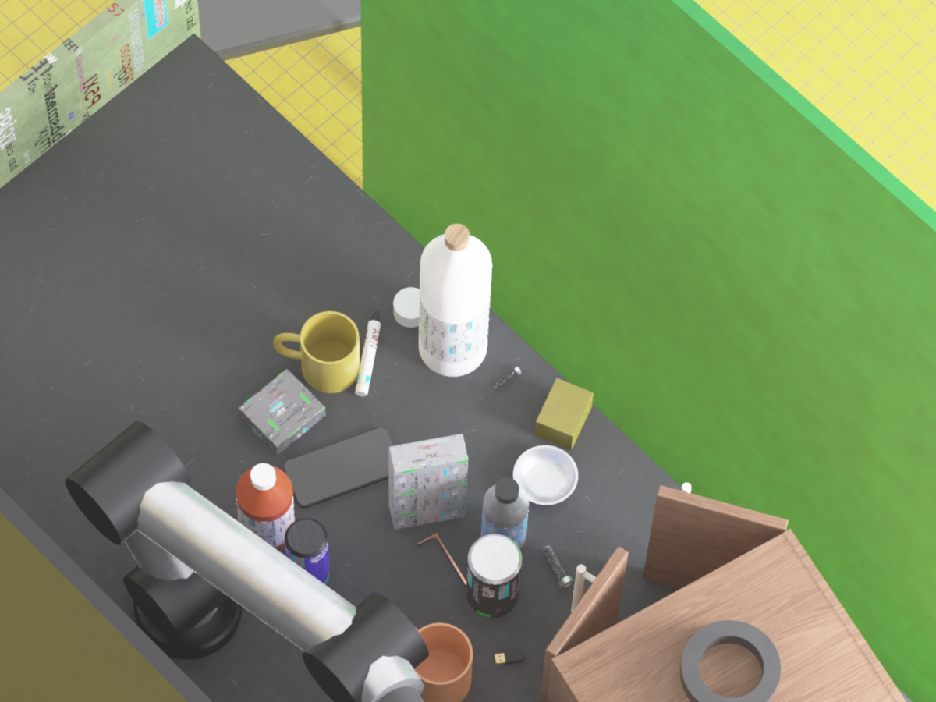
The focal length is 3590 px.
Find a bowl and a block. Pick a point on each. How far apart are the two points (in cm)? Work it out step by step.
Bowl: at (546, 474), depth ≈ 455.0 cm
Block: at (563, 414), depth ≈ 454.2 cm
Offset across the image ≈ 7.9 cm
Depth offset = 455.0 - 454.2 = 0.8 cm
Distance = √(offset across the image² + depth offset²) = √(7.9² + 0.8²) = 7.9 cm
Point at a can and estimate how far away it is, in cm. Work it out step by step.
Position in the image: (494, 576)
Opposite edges: (467, 574), (520, 577)
Span in pixels = √((520 - 467)² + (577 - 574)²) = 53 px
Physical span ≈ 6.4 cm
Distance from the camera = focal length × physical span / span in pixels = 3590 × 6.4 / 53 = 433.5 cm
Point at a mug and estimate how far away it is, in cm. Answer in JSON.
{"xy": [445, 664], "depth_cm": 443.7}
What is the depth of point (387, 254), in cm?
468.5
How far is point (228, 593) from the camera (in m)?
4.228
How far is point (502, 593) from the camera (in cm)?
439.5
